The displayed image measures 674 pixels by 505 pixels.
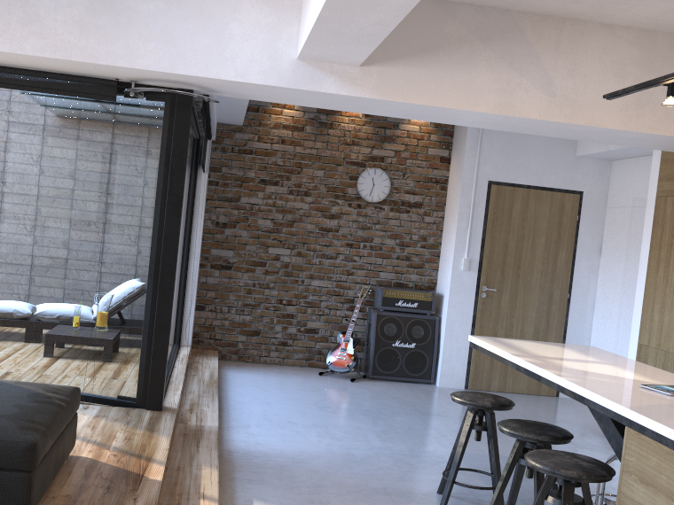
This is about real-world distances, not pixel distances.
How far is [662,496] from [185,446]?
2750 mm

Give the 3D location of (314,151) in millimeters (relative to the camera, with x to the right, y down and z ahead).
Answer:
(-235, -1041, 8149)

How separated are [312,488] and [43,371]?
2.00 metres

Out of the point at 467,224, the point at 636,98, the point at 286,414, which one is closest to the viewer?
the point at 636,98

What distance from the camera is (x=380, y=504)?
430 centimetres

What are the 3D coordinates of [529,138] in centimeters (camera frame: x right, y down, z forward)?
(193, -115, 801)

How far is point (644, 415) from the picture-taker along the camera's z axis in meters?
2.94

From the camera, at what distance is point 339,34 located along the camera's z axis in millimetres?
3853

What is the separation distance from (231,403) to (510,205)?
3.54 meters

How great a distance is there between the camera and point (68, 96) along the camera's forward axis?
478 centimetres

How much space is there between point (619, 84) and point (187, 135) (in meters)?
2.66

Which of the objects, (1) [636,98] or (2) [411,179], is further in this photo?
(2) [411,179]

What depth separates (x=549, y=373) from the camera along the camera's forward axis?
12.2 ft

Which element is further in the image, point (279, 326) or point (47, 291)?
point (279, 326)

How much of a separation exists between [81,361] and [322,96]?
2.32 metres

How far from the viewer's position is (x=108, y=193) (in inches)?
198

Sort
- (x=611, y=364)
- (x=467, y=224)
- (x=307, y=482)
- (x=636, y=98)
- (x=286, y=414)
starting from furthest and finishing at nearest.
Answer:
1. (x=467, y=224)
2. (x=286, y=414)
3. (x=636, y=98)
4. (x=307, y=482)
5. (x=611, y=364)

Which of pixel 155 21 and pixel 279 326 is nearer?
pixel 155 21

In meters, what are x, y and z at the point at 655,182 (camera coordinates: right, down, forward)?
(2.51, -0.55, 6.29)

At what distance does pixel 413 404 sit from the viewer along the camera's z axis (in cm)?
701

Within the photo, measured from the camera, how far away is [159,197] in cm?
497

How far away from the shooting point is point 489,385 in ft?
26.4

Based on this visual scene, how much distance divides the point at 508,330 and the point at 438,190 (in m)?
1.63
